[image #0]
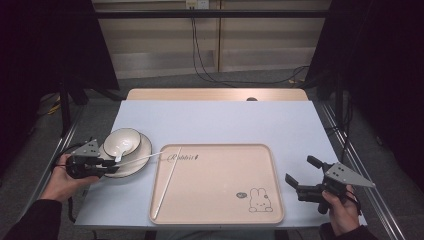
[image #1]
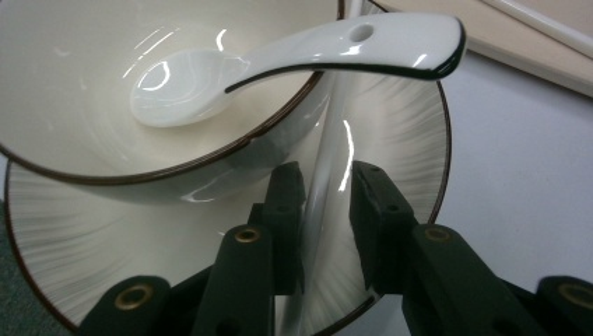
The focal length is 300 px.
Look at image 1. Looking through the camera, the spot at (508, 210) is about 0.135 m away.
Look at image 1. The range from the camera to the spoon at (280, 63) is 0.082 m.
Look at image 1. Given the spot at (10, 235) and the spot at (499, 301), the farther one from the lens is the spot at (10, 235).
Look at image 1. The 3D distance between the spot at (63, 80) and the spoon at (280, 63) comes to 0.087 m.
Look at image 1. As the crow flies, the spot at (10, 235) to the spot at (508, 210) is 0.205 m.
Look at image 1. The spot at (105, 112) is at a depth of 0.124 m.
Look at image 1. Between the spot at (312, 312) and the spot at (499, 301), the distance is 0.060 m.
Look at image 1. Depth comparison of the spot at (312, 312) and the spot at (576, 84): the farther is the spot at (576, 84).
